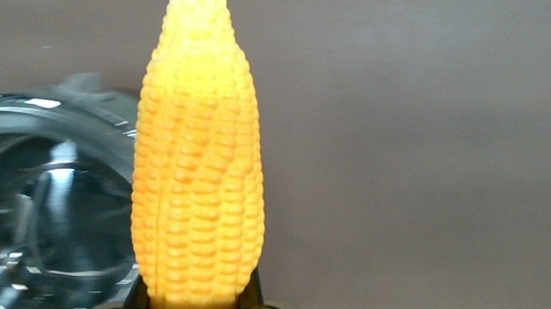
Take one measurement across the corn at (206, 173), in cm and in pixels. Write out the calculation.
True size ≈ 4.4 cm
Edges: (134, 173), (263, 173)
Size in pixels = 263 − 134 = 129 px
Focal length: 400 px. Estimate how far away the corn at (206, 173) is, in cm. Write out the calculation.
Depth = focal length × true size ÷ size in pixels = 400 × 4.4 ÷ 129 = 13.6 cm
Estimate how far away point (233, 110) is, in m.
0.131
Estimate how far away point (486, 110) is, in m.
0.358
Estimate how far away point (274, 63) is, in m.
0.357
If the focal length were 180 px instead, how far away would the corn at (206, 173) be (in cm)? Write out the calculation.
Depth = focal length × true size ÷ size in pixels = 180 × 4.4 ÷ 129 = 6.1 cm
